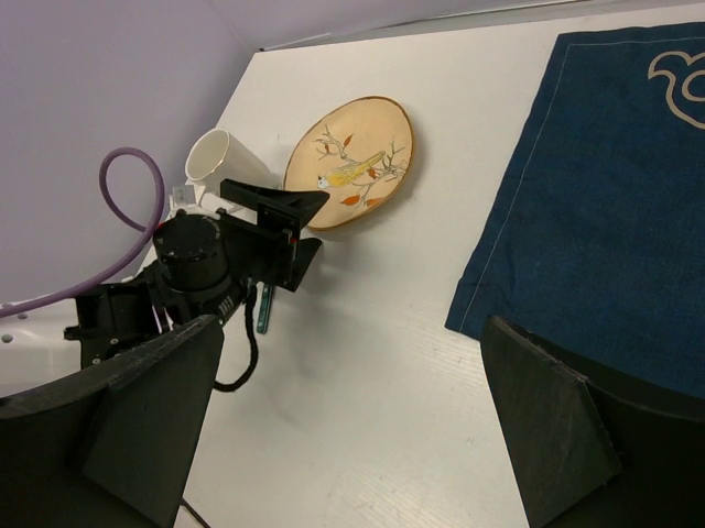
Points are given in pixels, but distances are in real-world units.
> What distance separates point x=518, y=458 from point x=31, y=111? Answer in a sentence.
The segment joining point x=518, y=458 and point x=31, y=111 has a length of 78.3 cm.
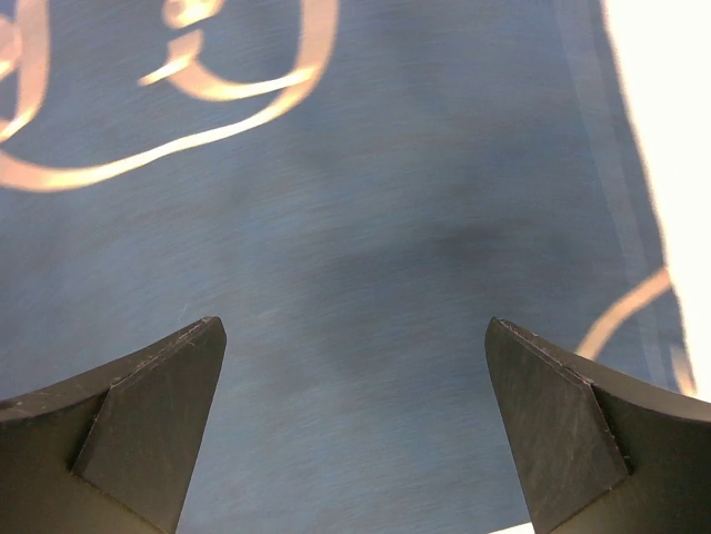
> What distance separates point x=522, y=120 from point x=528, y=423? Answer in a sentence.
The segment joining point x=522, y=120 and point x=528, y=423 has a length of 16.1 cm.
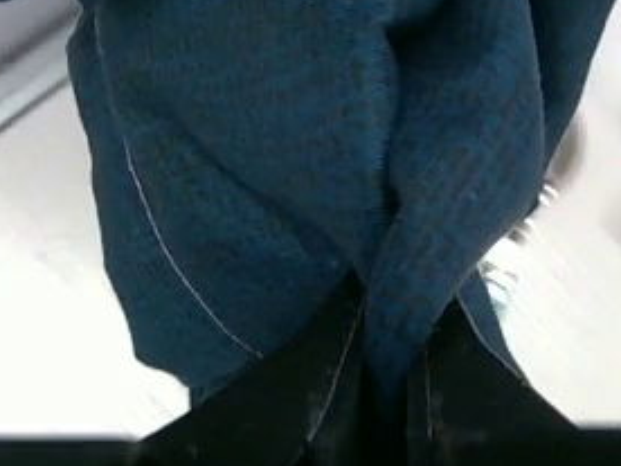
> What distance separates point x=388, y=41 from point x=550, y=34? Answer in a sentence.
The segment joining point x=388, y=41 and point x=550, y=34 has a length of 4.6 cm.
